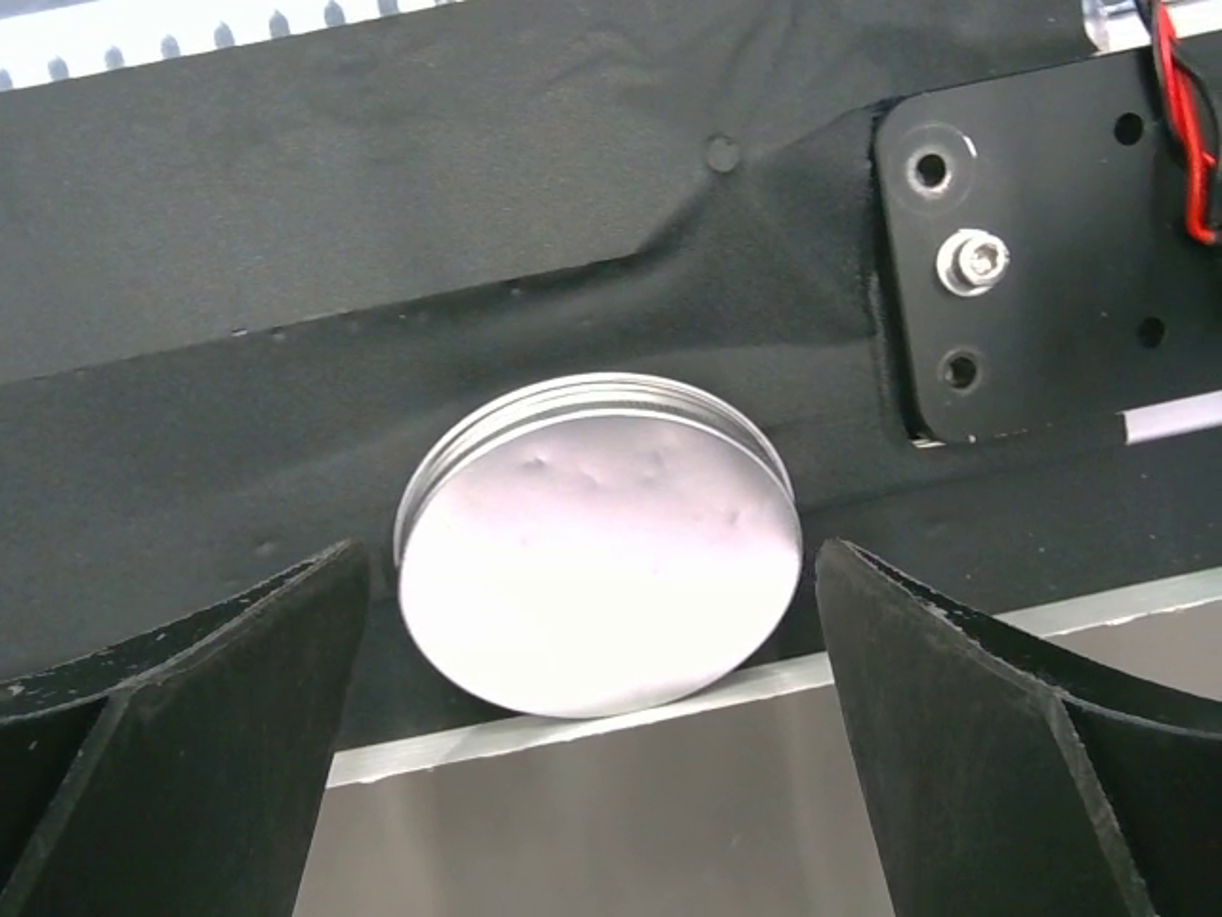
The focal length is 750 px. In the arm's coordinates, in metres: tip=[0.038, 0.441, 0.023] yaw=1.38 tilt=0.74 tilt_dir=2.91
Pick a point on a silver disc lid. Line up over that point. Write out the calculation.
Silver disc lid: pixel (600, 535)
Spot straight below the gripper: (592, 564)
Offset right in the picture: about 0.002 m
Offset up in the picture: about 0.006 m
Picture right, in the arm's axes = (cos(yaw), sin(yaw)) = (cos(1.38), sin(1.38)) = (0.190, 0.982)
Picture up, in the arm's axes = (-sin(yaw), cos(yaw)) = (-0.982, 0.190)
Move = offset right * picture right + offset up * picture up = 0.002 * (0.190, 0.982) + 0.006 * (-0.982, 0.190) = (-0.006, 0.003) m
Target = tip + move = (0.038, 0.441) + (-0.006, 0.003) = (0.032, 0.444) m
Length of the move = sqrt((-0.006)^2 + 0.003^2) = 0.007 m
Lined up before moving (within 0.02 m)? 0.007 < 0.02, so yes
